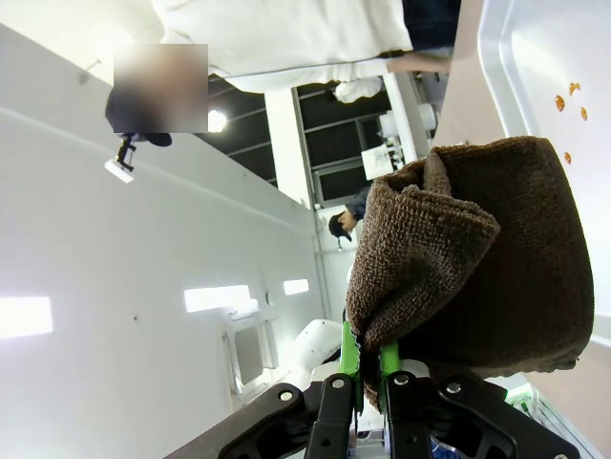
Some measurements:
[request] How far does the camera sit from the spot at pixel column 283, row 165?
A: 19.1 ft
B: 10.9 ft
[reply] A
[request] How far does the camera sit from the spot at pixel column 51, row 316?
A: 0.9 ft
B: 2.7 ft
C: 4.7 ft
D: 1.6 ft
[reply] C
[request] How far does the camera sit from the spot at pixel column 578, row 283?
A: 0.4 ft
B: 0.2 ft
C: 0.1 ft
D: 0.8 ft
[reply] A
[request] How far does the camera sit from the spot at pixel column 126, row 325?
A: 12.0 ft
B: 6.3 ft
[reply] B
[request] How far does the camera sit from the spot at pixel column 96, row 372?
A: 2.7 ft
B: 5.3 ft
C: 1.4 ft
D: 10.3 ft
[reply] B
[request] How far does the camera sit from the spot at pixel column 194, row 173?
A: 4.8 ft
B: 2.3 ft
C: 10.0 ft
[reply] C
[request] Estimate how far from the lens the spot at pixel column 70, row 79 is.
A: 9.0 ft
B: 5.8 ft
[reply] B
